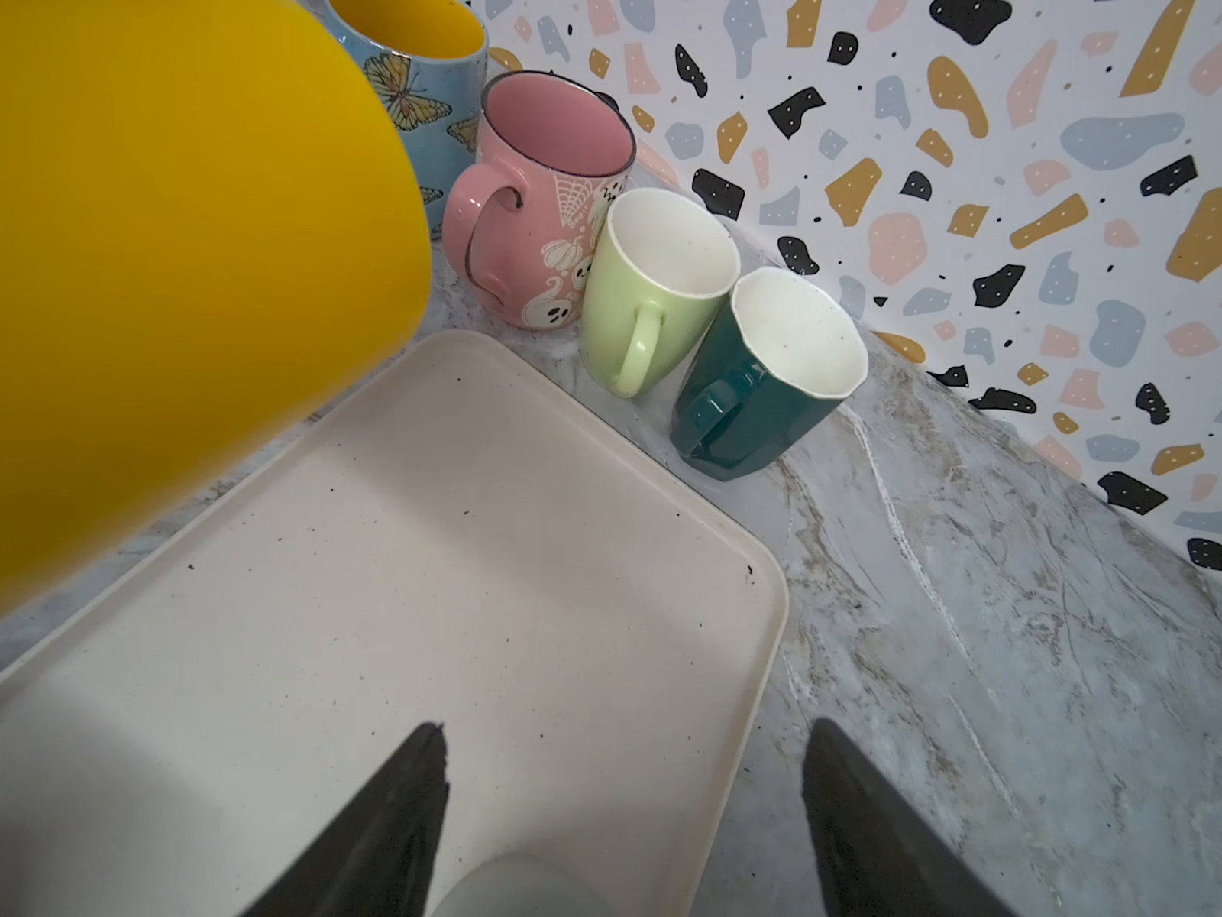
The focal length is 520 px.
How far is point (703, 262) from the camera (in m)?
0.322
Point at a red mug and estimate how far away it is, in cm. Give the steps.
Location: (534, 196)
Edges: (462, 174), (603, 224)
Size in the image = sqrt((603 - 462)^2 + (224 - 174)^2) = 150 px
Actual size: about 8.0 cm
Depth = focal length * actual size / size in the image = 520 * 8.0 / 150 = 27.7 cm
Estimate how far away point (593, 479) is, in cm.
31.8
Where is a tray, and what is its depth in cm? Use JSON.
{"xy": [463, 565], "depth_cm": 26.9}
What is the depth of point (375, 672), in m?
0.234
